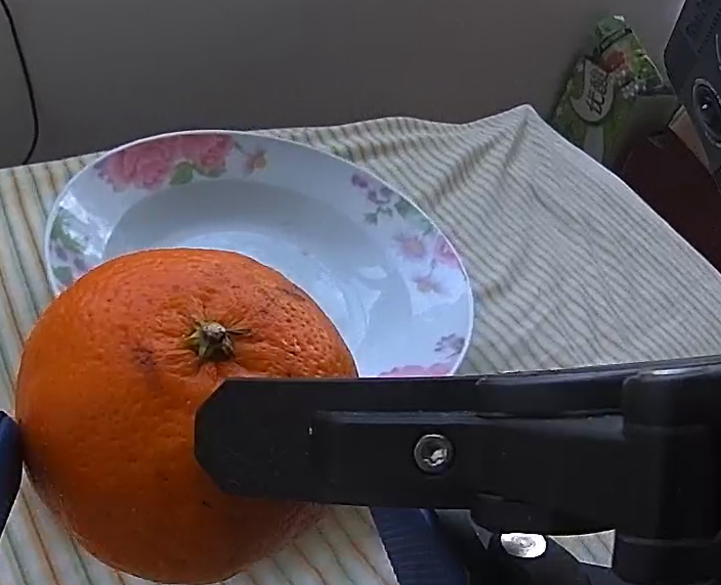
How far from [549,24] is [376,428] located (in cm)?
83.8

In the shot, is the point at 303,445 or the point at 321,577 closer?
the point at 303,445

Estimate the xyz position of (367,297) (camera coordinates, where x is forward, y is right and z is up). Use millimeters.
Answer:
(284, 3, -2)

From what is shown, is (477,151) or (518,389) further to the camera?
(477,151)

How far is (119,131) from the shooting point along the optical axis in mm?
527

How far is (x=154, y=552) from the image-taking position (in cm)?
9.8

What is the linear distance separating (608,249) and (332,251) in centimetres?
21.5

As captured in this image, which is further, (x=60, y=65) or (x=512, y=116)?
(x=512, y=116)

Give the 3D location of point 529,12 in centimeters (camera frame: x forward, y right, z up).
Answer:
(74.3, 23.8, 34.9)

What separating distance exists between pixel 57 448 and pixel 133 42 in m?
0.47

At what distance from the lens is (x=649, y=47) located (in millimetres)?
976

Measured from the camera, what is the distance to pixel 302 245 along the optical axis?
30.1 cm

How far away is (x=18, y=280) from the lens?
0.23 m

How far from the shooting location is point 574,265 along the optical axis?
1.254 feet

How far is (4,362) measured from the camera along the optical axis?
0.20m

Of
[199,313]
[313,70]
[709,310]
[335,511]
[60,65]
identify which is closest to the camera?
[199,313]

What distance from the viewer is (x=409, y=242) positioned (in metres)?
0.30

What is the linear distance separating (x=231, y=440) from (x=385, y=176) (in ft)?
1.01

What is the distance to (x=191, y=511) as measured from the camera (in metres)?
0.10

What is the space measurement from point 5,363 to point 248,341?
14.5 cm

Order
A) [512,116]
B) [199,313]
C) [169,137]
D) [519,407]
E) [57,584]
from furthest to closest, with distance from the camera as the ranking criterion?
[512,116], [169,137], [57,584], [199,313], [519,407]

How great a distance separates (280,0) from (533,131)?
0.25 m

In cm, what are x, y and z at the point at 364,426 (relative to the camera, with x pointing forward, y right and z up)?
(8.1, 0.1, -1.7)
